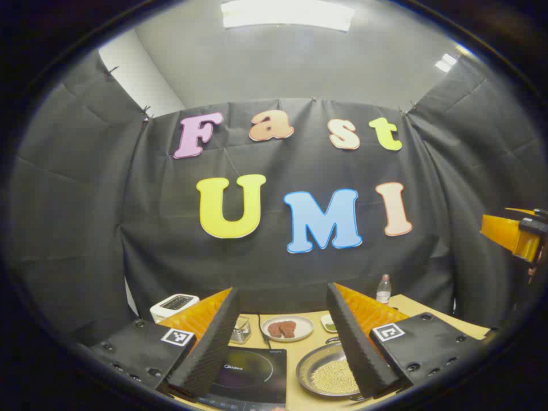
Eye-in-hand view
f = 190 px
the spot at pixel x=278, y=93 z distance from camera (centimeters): 201.6
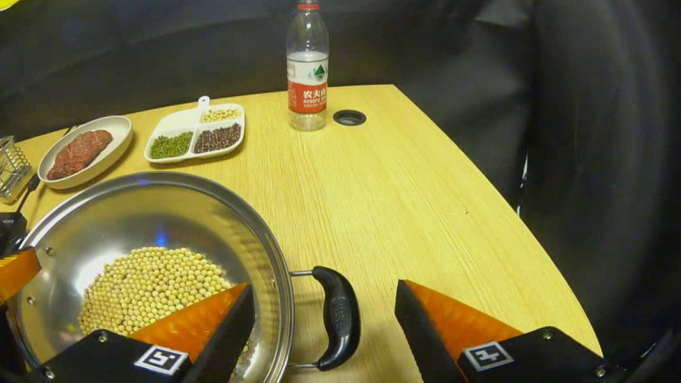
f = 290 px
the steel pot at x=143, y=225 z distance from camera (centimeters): 23.2
